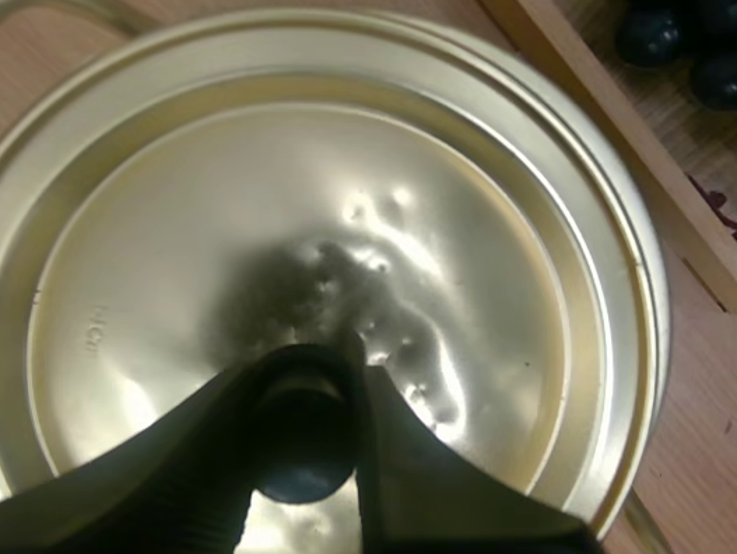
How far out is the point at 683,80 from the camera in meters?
0.183

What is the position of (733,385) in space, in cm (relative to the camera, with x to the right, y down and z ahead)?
(14.6, 4.3, 21.7)

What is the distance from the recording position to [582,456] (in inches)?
5.51

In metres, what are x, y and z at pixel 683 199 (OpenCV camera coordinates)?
(0.103, -0.025, 0.176)

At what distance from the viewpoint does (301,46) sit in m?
0.115

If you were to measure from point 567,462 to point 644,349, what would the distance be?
3.5 cm

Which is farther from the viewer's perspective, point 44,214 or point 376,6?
point 376,6

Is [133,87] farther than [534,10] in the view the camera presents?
No

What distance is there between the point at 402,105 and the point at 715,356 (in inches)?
6.85

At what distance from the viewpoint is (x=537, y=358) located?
0.139 meters

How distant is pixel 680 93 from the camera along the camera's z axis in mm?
184

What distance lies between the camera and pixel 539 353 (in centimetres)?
13.8

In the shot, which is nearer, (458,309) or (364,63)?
(364,63)

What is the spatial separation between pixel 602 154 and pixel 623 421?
67 mm

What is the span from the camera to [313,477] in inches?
4.31

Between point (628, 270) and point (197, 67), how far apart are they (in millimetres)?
109

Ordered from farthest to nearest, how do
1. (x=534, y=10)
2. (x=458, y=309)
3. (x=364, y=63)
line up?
1. (x=534, y=10)
2. (x=458, y=309)
3. (x=364, y=63)

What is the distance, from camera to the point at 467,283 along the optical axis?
0.443 feet

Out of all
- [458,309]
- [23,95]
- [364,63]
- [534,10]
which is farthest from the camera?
[23,95]

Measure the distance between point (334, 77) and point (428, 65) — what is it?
2.1 centimetres

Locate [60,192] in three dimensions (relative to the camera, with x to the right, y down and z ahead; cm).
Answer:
(-7.0, -1.9, 12.2)

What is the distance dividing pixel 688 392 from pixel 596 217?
132 millimetres

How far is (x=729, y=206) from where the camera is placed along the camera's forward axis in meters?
0.192
